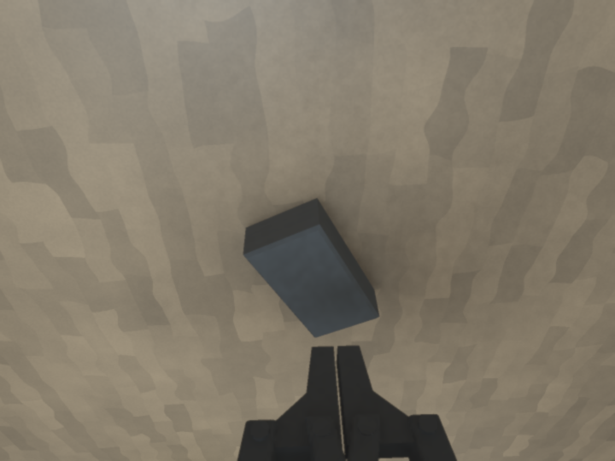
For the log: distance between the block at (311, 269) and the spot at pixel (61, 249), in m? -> My estimate is 0.099 m.
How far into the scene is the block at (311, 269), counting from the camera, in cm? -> Estimated at 16.1 cm.
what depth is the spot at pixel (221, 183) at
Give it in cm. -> 15.5 cm.
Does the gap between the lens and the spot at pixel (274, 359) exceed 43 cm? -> no
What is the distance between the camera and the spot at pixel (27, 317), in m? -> Looks like 0.200 m.
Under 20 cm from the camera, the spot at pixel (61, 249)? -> yes
